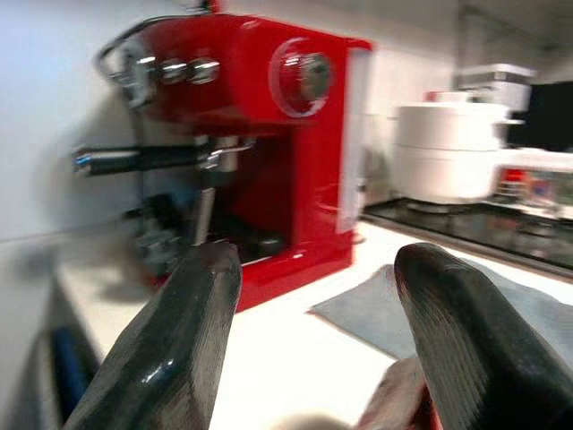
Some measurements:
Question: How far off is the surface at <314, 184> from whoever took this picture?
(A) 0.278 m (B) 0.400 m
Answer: B

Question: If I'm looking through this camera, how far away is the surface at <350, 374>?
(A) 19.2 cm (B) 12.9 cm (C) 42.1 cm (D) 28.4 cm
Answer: D

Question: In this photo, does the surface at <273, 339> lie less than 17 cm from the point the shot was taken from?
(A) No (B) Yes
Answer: A

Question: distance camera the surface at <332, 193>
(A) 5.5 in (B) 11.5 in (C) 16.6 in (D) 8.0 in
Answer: C

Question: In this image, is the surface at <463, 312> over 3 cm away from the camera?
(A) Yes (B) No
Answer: A

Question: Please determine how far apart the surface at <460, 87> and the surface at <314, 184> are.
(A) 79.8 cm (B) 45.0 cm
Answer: A

